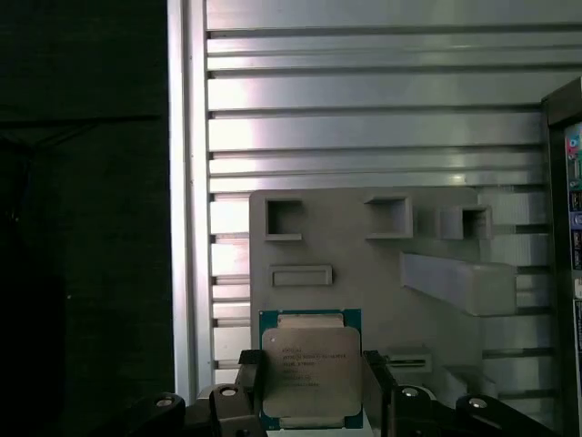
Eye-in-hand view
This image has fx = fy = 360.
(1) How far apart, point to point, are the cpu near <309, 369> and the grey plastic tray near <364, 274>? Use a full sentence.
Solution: In the real scene, the cpu near <309, 369> and the grey plastic tray near <364, 274> are separated by 197 millimetres, point to point.
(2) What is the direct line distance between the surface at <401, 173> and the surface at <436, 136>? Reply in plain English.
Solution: Straight-line distance, the surface at <401, 173> to the surface at <436, 136>: 50 millimetres.
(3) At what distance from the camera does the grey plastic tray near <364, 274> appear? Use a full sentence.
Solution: The grey plastic tray near <364, 274> is at a depth of 338 millimetres.
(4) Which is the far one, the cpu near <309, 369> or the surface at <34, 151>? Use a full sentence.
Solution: Between the cpu near <309, 369> and the surface at <34, 151>, the object deeper in the scene is the surface at <34, 151>.
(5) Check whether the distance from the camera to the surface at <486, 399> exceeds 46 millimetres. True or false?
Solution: true
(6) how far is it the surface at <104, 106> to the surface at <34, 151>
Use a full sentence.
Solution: A string stretched from the surface at <104, 106> to the surface at <34, 151> would measure 256 millimetres.
